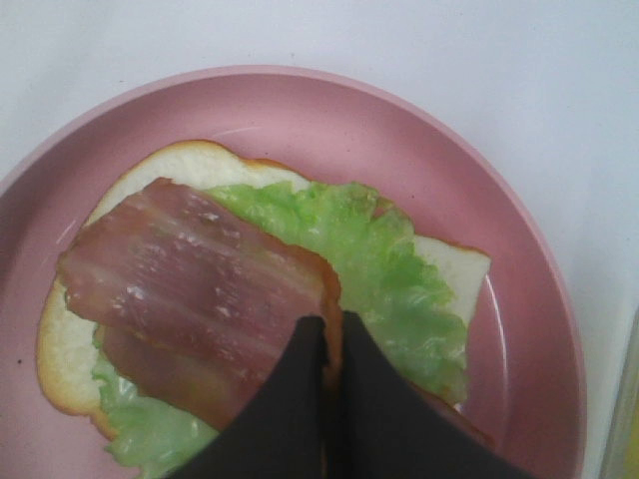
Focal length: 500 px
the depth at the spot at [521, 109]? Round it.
About 23 cm.
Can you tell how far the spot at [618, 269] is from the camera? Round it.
About 23 cm.
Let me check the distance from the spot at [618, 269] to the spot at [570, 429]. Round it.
About 9 cm.
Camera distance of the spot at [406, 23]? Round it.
About 23 cm.
